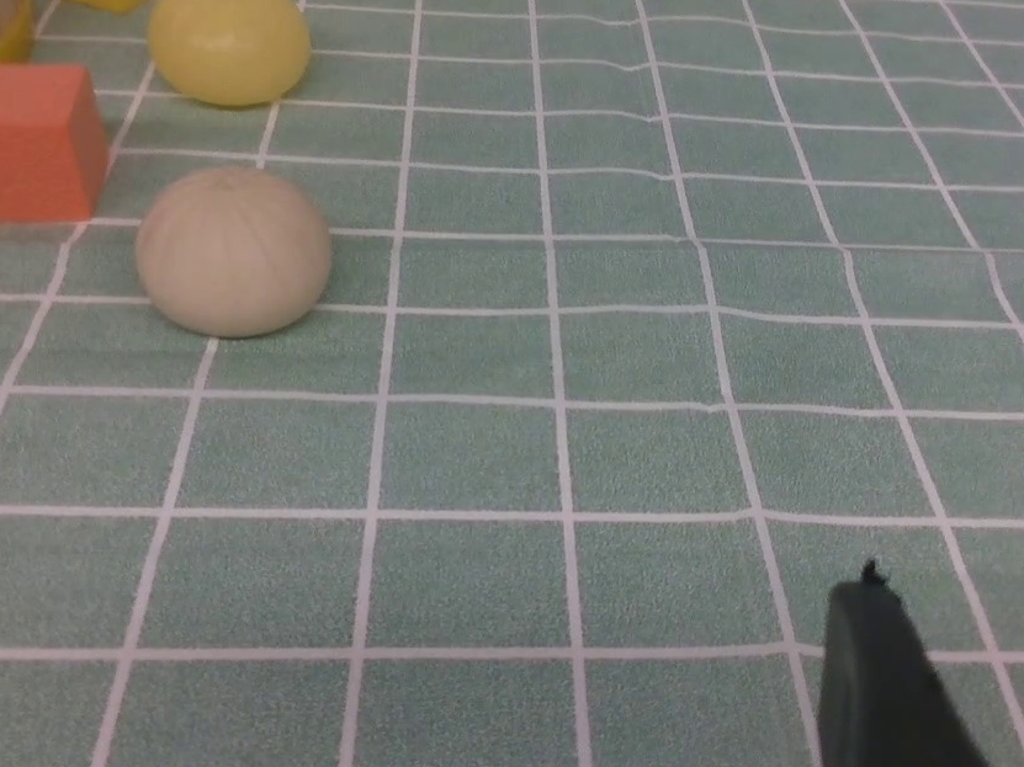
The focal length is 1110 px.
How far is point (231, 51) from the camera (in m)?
0.392
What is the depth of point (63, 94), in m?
0.340
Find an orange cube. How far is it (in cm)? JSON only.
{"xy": [25, 127], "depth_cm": 32.9}
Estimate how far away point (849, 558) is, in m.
0.269
